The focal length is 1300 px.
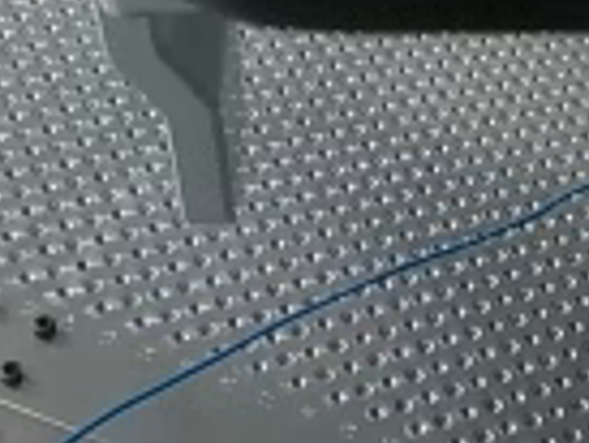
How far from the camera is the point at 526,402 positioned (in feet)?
2.07

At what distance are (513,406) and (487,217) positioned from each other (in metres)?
0.13

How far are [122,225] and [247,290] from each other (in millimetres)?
73

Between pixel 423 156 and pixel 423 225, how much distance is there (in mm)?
57

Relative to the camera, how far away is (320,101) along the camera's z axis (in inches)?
30.25

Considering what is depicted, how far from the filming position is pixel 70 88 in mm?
737

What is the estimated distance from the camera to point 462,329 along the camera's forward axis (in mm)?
660

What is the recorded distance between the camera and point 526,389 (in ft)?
2.09

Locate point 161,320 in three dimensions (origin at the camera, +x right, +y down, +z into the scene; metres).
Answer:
(-0.063, 0.047, 0.628)

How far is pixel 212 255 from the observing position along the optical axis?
2.180 feet

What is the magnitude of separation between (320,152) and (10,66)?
18.1 cm

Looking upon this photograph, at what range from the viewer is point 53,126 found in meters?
0.71

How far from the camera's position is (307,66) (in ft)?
2.59

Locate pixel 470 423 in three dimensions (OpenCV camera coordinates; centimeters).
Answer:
(8.3, 9.5, 61.7)

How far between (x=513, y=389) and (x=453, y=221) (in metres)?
0.11

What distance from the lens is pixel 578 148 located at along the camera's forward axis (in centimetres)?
77.9

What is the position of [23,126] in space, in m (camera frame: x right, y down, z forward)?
(-0.145, -0.051, 0.708)
